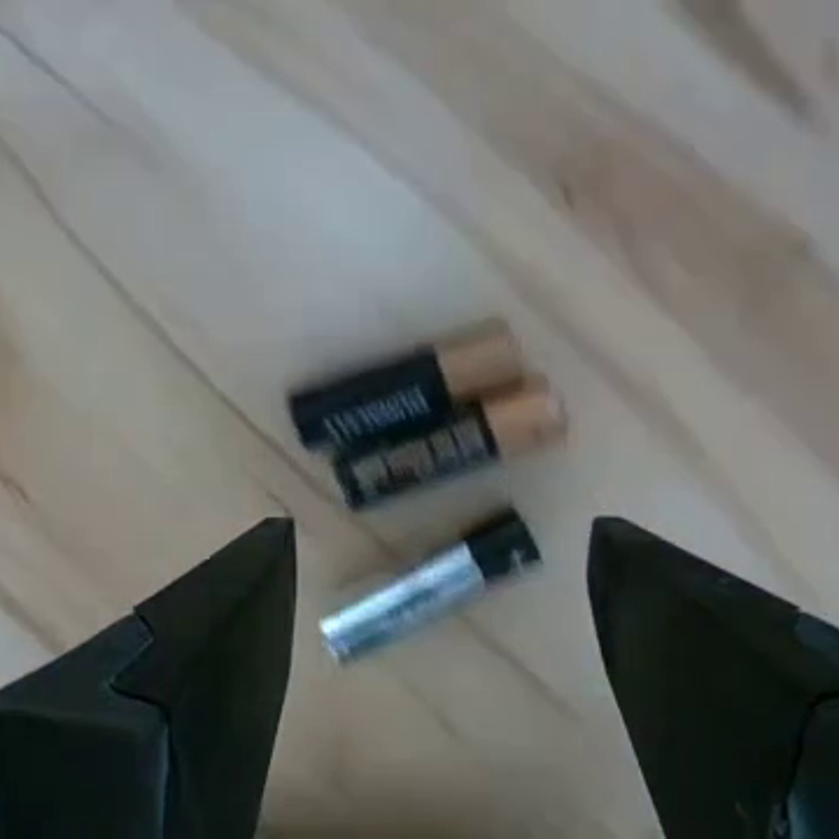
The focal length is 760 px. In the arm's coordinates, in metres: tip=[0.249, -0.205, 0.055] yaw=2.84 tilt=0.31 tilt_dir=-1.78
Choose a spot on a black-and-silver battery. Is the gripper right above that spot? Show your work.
Black-and-silver battery: at (495, 551)
Where the gripper would land: (427, 493)
Error right in the picture ≈ 0.014 m
Error up in the picture ≈ -0.012 m
Picture right, in the arm's axes = (cos(yaw), sin(yaw)) = (cos(2.84), sin(2.84)) = (-0.955, 0.297)
Picture up, in the arm's axes = (-sin(yaw), cos(yaw)) = (-0.297, -0.955)
Move = error right * picture right + error up * picture up = 0.014 * (-0.955, 0.297) + (-0.012) * (-0.297, -0.955) = (-0.010, 0.016) m
Goal = tip + move = (0.249, -0.205) + (-0.010, 0.016) = (0.239, -0.189) m
Length of the move = sqrt((-0.010)^2 + 0.016^2) = 0.019 m
Lined up (within 0.02 m)? 0.019 < 0.02, so yes
